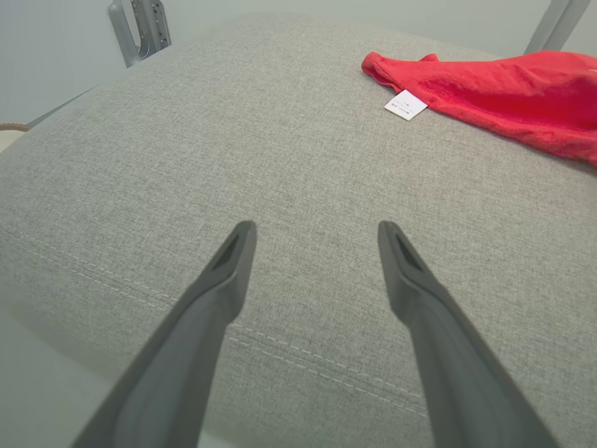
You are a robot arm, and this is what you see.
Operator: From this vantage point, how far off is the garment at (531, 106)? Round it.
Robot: 10 in
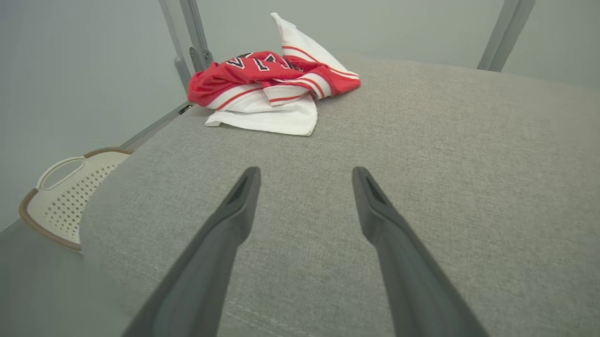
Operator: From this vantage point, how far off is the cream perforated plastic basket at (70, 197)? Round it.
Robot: 21 in
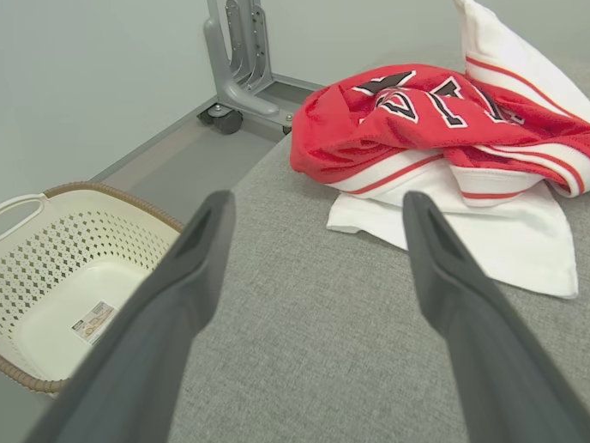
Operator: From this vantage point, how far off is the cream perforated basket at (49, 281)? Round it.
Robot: 26 in
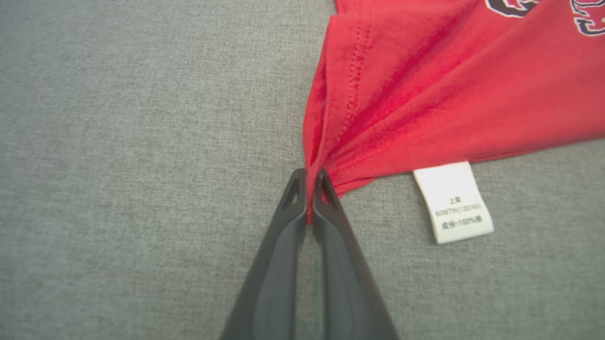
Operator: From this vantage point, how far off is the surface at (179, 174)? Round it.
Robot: 4 in
